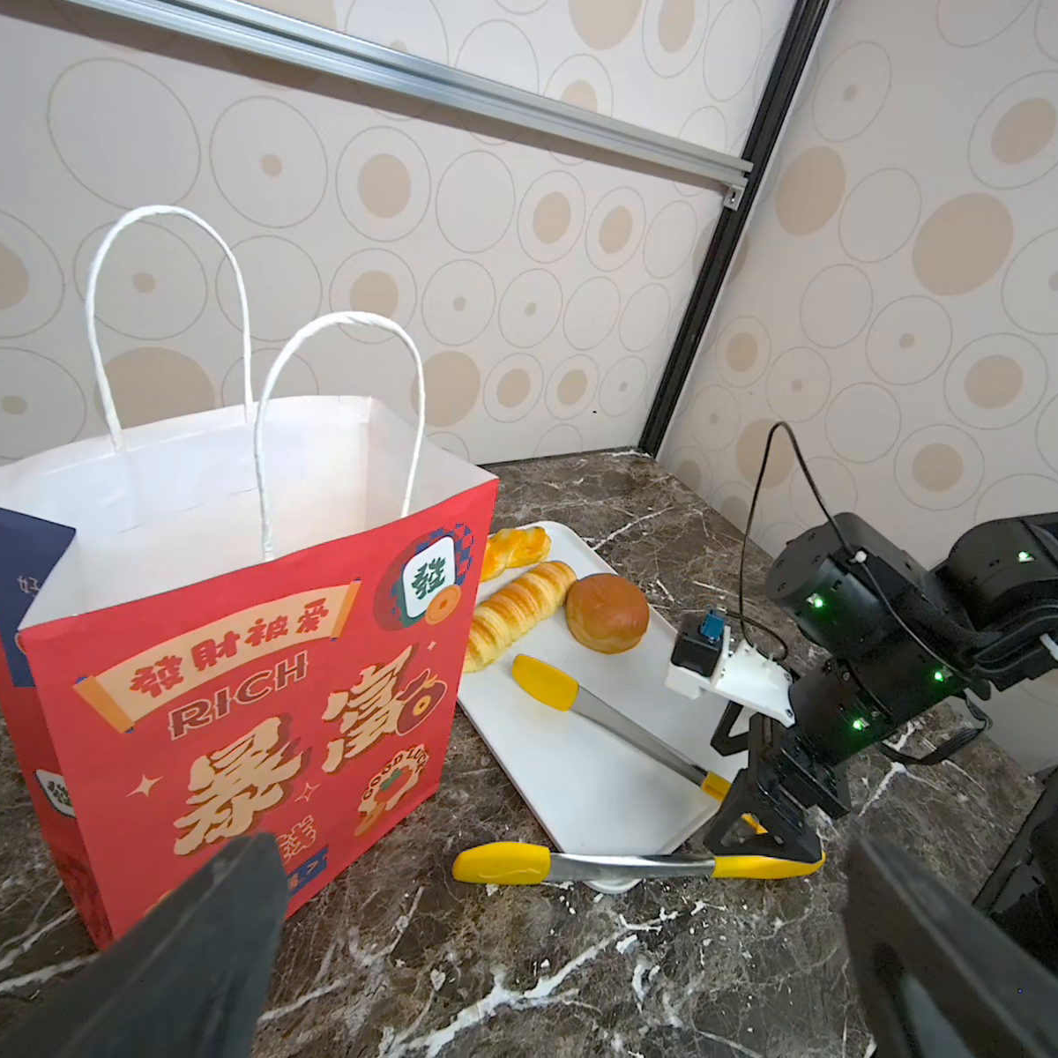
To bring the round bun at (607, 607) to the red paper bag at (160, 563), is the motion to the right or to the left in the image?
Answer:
left
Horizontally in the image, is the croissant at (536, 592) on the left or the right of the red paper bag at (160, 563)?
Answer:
right
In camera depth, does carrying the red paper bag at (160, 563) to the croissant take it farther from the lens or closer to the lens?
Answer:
farther
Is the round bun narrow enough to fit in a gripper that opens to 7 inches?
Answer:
Yes.
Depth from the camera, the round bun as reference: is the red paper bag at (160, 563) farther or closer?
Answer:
closer
